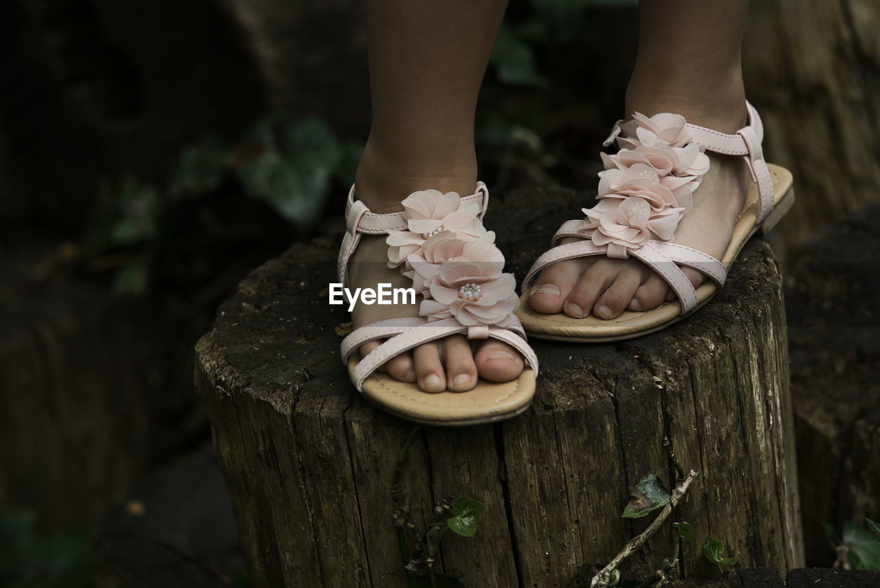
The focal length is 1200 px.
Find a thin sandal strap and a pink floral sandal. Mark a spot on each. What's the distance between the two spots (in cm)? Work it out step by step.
Thin sandal strap: at (430, 336), depth ≈ 49.4 cm
Pink floral sandal: at (654, 219), depth ≈ 53.0 cm
Difference across the image ≈ 11.1 cm
Depth difference = 53.0 - 49.4 = 3.6 cm
Total distance = sqrt(difference across the image^2 + depth difference^2) = sqrt(11.1^2 + 3.6^2) = 11.7 cm
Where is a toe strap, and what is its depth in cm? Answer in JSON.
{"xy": [650, 257], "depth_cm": 52.4}
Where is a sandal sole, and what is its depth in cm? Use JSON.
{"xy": [451, 401], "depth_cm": 47.6}
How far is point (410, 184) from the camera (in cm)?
52.5
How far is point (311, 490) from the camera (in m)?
0.511
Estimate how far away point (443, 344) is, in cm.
50.0
